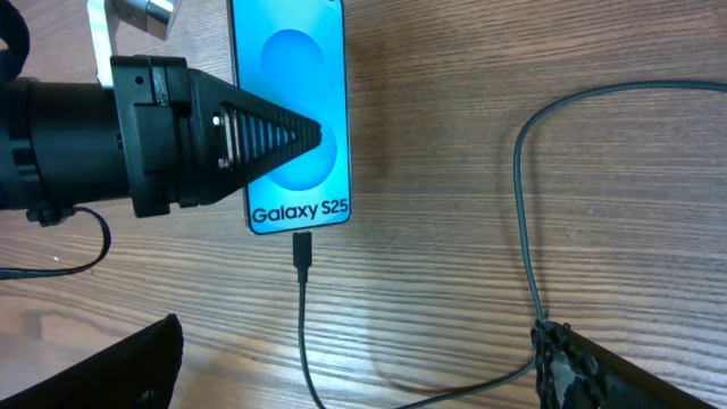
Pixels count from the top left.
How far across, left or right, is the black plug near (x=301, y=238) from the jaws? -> Centering the tool tip on the black plug near (x=301, y=238) calls for a sideways translation of 4.0 cm left.
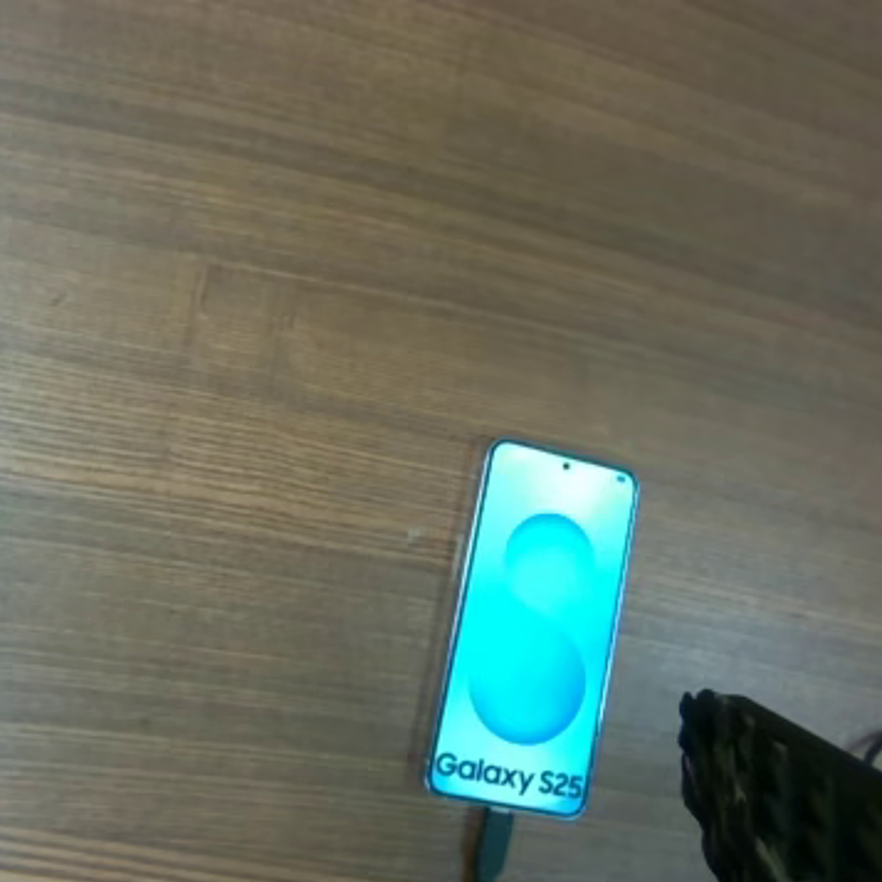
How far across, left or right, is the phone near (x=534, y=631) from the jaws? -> Centering the tool tip on the phone near (x=534, y=631) calls for a sideways translation of 8.5 cm right.
